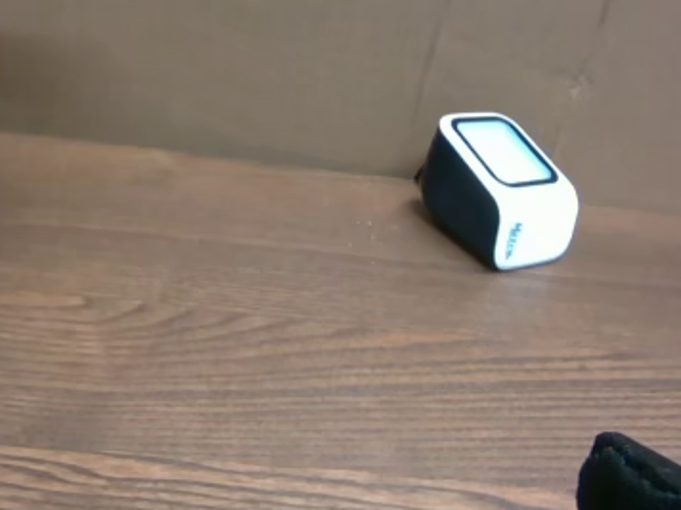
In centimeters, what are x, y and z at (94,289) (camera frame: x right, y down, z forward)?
(-16.1, 2.3, 39.1)

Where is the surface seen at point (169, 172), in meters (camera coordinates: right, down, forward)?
(-0.159, -0.076, 0.562)

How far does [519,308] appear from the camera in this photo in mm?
474

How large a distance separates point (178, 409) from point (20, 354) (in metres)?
0.097

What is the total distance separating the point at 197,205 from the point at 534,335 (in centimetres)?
28.0

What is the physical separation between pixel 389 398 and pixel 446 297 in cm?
12.8

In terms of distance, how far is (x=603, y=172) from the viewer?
2.220 ft

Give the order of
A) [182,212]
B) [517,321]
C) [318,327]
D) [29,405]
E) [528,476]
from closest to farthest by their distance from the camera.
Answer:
1. [29,405]
2. [528,476]
3. [318,327]
4. [517,321]
5. [182,212]

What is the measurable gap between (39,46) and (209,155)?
19.0cm

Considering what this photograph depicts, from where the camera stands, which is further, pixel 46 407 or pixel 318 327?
pixel 318 327

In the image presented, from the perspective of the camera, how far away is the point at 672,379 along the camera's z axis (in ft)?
1.432

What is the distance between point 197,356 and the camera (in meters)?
0.358

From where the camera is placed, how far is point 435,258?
20.28 inches

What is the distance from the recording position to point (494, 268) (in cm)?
51.3

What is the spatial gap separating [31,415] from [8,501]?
50 millimetres

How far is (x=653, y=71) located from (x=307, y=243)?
0.383m

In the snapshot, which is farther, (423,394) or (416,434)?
(423,394)

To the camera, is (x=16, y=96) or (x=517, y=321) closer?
(x=517, y=321)

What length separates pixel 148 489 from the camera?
0.275 metres

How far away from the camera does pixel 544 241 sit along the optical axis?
0.522 m

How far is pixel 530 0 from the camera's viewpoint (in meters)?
0.577

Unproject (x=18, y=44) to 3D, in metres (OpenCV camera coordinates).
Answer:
(-0.303, -0.199, 0.548)

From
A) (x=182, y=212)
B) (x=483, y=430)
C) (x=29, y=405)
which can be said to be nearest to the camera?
(x=29, y=405)
